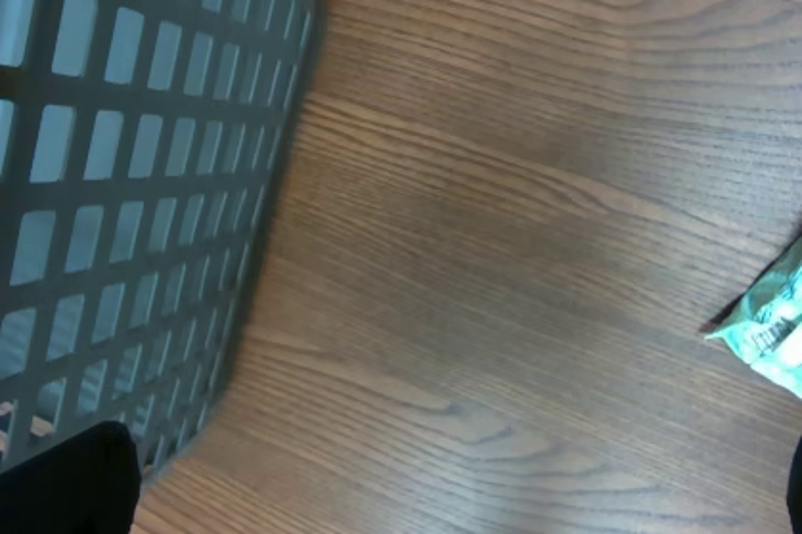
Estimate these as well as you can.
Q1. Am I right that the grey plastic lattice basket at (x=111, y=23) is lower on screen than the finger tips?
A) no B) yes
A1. A

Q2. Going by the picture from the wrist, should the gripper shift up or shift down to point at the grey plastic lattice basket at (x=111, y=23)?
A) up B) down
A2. A

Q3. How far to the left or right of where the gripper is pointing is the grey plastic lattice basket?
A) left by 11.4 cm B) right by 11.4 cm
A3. A

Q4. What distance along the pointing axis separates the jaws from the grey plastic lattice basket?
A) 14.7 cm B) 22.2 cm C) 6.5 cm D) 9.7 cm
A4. A

